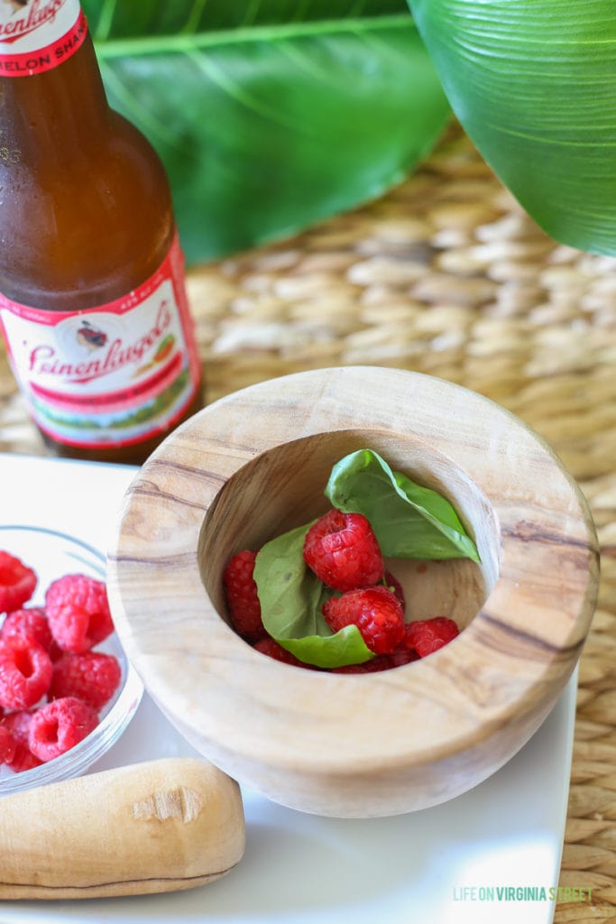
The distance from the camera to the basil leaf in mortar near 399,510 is 47.9 cm.
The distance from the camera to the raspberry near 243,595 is 45.6 cm.
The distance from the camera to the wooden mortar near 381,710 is 40.6 cm.
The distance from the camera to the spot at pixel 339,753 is 40.0 cm.
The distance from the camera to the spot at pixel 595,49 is 49.7 cm.
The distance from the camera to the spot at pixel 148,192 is 53.3 cm.
